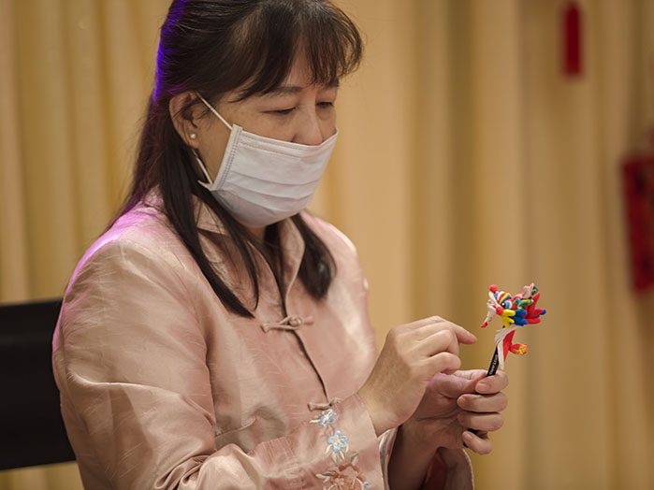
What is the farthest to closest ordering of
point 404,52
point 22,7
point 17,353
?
point 404,52 > point 22,7 > point 17,353

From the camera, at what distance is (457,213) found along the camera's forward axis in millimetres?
5043

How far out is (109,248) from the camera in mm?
2164

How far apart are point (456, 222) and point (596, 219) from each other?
1.58 ft

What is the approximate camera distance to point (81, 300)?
2123 mm

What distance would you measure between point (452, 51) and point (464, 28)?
9cm

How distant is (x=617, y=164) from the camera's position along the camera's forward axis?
5.10m

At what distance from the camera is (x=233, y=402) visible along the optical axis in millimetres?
2240

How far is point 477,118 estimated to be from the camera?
486 centimetres

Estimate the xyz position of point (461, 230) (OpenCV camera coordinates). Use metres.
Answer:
(0.45, -0.05, 5.05)

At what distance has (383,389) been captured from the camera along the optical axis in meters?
2.09

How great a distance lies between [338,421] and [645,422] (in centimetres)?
332

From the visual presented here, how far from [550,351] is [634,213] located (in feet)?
1.82

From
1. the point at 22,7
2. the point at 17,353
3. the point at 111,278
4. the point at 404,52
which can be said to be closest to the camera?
the point at 111,278

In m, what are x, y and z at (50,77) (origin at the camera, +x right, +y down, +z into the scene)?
(-0.76, -0.46, 4.09)

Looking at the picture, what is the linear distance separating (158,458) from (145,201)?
1.98 feet

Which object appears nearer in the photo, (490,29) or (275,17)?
(275,17)

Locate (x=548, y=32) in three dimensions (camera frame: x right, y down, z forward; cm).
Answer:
(75, -72, 504)

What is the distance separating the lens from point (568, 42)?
493 cm

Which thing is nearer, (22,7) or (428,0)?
(22,7)

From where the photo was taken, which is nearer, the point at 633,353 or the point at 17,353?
the point at 17,353

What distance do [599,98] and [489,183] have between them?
0.58 metres

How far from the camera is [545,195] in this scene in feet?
16.8
